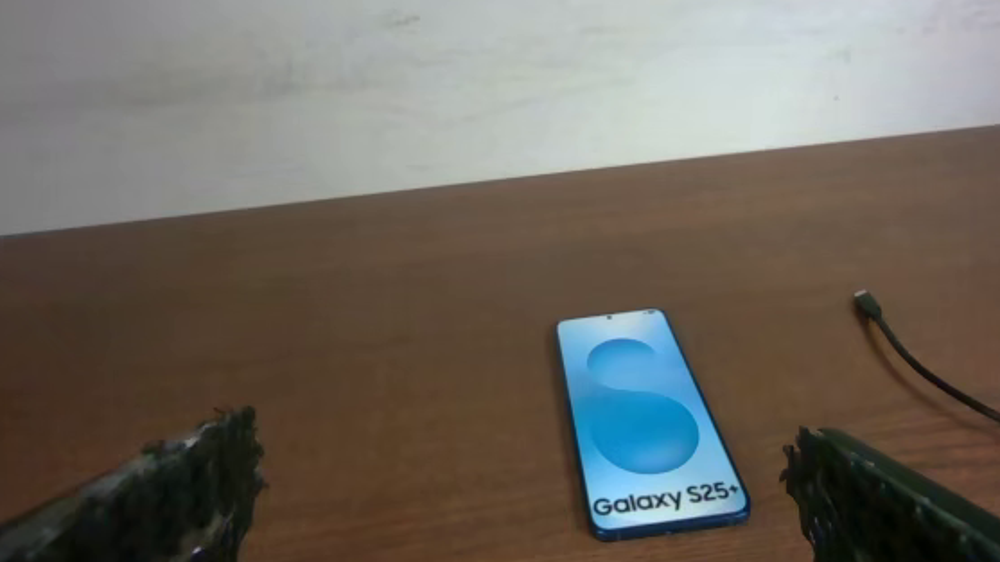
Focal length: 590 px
[request] What's the distance to the phone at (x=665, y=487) from the camera position? Roughly is fine.
[reply] Roughly 28 centimetres from the viewpoint.
[request] what in-plane offset gets the end effector aligned with the phone in the wrist cam view
Roughly is fine.
[reply] Needs 6 centimetres right and 15 centimetres down to point at the phone.
